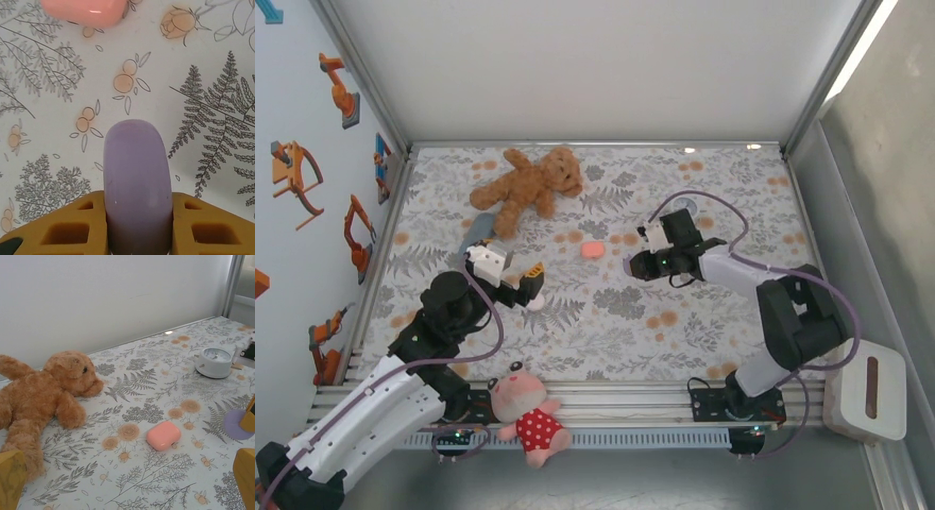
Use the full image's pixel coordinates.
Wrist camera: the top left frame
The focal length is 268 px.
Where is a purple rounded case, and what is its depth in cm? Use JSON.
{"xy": [137, 179], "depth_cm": 7.3}
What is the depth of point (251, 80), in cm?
12.6
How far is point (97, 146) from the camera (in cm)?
16.0
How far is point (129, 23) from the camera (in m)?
0.16
